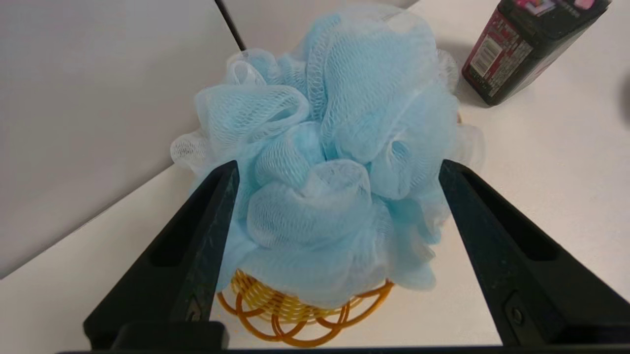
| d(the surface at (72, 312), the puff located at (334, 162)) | 0.261 meters |
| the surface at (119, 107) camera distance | 0.196 meters |
